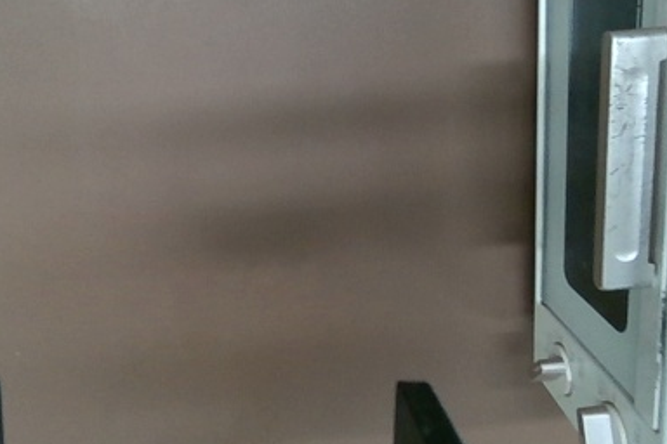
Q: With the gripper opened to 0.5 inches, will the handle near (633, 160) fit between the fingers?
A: No.
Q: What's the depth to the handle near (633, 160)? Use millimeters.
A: 334 millimeters.
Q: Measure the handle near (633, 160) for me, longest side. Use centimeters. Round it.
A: 14 centimeters.
